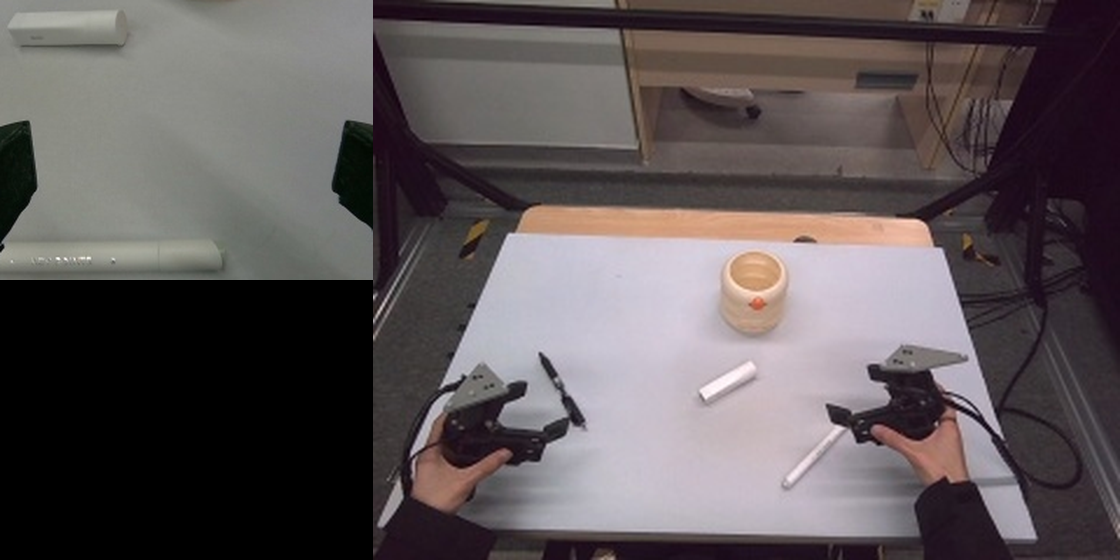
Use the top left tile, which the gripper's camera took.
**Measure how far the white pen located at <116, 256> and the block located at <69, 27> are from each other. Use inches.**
About 6.1 in.

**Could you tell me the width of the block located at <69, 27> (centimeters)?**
Somewhere near 2.3 cm.

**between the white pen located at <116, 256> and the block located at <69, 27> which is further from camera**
It would be the block.

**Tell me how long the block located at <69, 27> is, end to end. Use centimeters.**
It comes to about 9.1 cm.

